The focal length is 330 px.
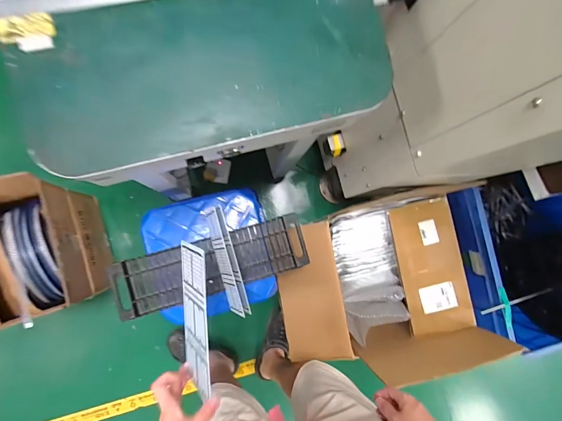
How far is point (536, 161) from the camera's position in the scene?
72.6cm

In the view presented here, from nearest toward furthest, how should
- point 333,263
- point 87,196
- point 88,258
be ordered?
point 333,263 < point 88,258 < point 87,196

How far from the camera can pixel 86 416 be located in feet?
3.92

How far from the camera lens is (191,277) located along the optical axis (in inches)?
20.61

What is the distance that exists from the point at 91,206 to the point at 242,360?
80.5cm

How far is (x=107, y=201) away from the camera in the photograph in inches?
47.16

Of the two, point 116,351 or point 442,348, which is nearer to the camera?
point 442,348

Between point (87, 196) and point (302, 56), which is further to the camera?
point (87, 196)

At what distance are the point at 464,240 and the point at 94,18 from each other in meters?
1.17

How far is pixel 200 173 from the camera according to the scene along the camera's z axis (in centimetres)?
123.7

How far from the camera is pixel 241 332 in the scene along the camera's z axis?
1274mm

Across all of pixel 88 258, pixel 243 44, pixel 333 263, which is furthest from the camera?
pixel 88 258

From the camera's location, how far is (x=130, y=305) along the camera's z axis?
30.19 inches

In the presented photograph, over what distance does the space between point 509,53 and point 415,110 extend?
0.21m

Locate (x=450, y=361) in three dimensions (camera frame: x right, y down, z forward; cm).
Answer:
(55.5, 49.4, 107.1)

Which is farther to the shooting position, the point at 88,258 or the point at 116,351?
the point at 116,351

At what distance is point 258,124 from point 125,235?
40.48 inches

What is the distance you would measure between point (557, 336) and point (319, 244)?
2.691 feet

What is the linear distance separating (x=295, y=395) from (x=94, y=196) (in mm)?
959

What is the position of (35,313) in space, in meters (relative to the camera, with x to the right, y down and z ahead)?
(-0.648, 0.272, 0.862)

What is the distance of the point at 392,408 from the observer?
22.12 inches

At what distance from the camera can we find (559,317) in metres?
1.02

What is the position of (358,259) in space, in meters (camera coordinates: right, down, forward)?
(0.242, 0.151, 1.016)
